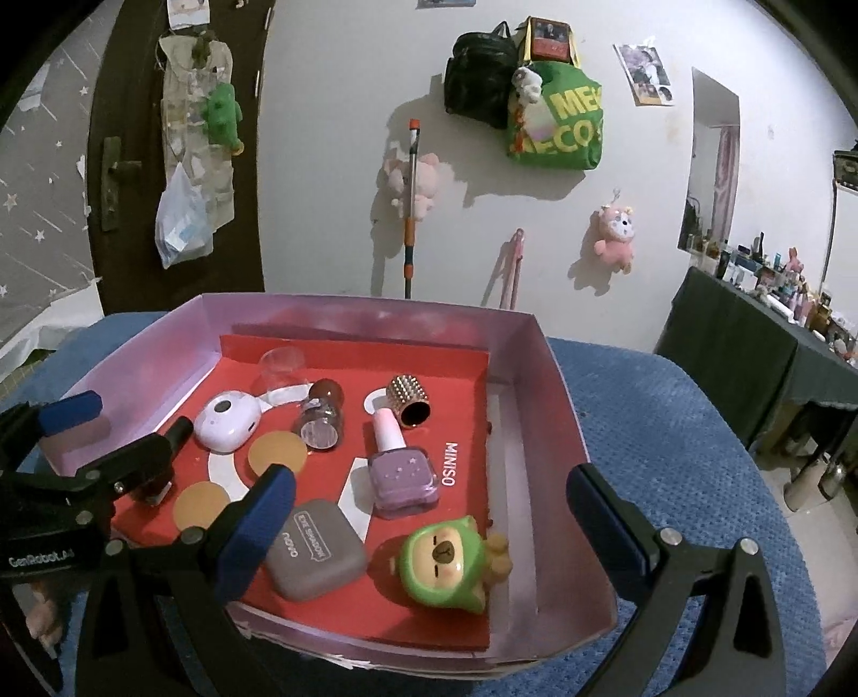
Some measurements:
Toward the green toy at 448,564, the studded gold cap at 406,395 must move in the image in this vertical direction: down.
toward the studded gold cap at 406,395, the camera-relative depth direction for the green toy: farther
